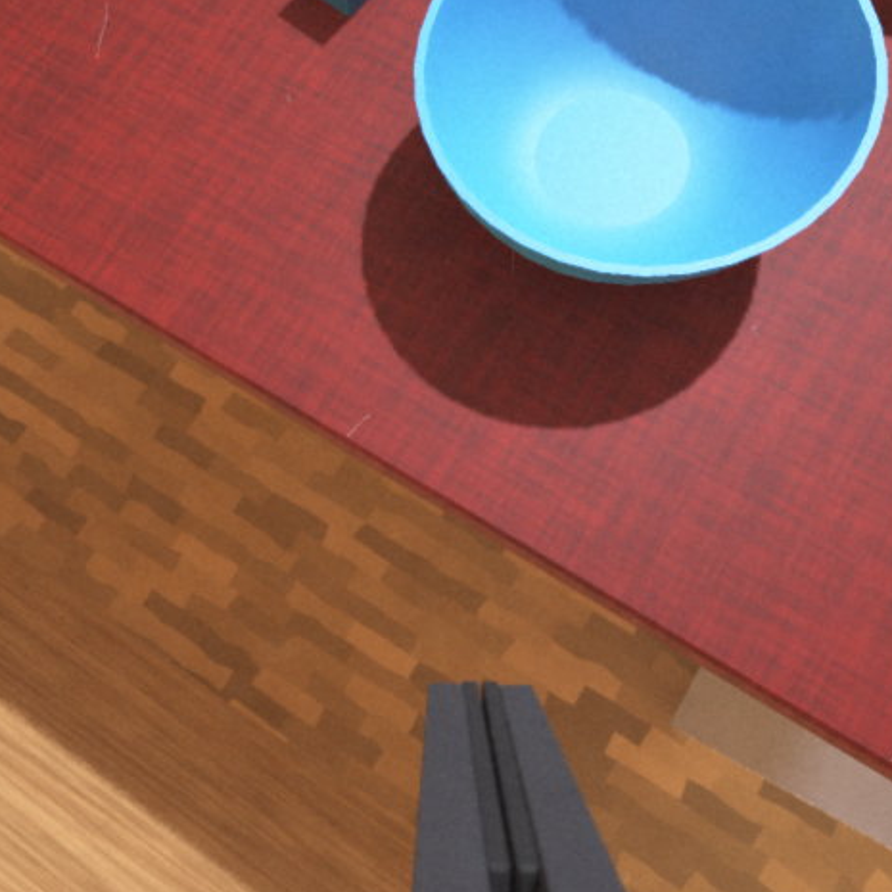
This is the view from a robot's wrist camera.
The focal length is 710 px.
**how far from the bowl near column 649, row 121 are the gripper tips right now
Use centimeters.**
roughly 24.5 cm

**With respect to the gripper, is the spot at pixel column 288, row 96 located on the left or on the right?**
Left, I think.

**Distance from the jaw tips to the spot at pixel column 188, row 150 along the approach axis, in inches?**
Roughly 8.0 in ahead of the tips.

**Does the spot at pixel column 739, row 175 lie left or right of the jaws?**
I'm going with right.

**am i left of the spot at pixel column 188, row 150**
No

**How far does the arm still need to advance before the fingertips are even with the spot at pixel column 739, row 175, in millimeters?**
About 171 mm along the axis.

